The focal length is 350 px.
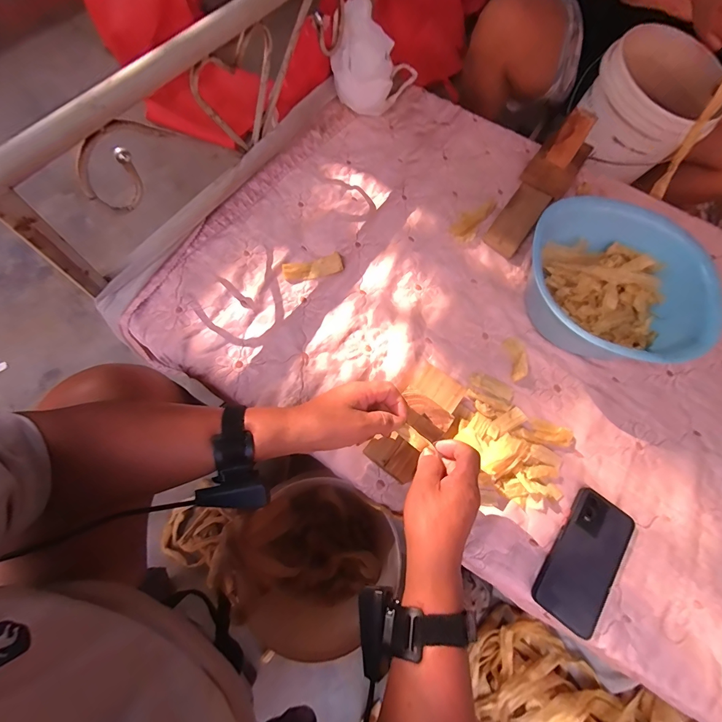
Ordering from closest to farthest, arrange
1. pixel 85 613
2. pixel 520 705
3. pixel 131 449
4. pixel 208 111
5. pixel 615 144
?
1. pixel 85 613
2. pixel 131 449
3. pixel 208 111
4. pixel 520 705
5. pixel 615 144

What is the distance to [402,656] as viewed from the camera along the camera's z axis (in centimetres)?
29.4

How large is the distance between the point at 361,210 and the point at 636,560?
0.676 metres

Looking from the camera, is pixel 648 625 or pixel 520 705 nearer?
pixel 648 625

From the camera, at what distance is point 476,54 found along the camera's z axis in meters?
0.783

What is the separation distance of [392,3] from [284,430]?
1870 mm

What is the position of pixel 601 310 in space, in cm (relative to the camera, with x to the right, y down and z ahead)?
(38.3, -8.0, 56.2)

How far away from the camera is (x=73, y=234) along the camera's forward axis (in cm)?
109.2

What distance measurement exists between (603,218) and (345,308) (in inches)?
17.04

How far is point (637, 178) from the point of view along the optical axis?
84.5 cm

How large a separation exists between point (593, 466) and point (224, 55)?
2.644 feet

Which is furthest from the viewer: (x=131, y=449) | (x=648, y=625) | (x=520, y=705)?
(x=520, y=705)

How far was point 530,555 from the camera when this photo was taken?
18.14 inches

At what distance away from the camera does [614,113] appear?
0.711 metres

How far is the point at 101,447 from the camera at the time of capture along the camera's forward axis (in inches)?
11.87

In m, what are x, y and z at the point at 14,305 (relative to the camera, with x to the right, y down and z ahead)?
(-0.983, -0.158, 1.000)

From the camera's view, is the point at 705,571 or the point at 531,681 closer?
the point at 705,571

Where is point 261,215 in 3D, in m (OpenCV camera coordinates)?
(-0.180, -0.262, 0.636)

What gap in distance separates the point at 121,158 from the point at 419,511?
584 millimetres

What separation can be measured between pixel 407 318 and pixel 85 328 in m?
0.919

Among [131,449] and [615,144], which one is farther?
[615,144]

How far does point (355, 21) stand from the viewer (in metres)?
0.650

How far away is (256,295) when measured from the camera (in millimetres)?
567
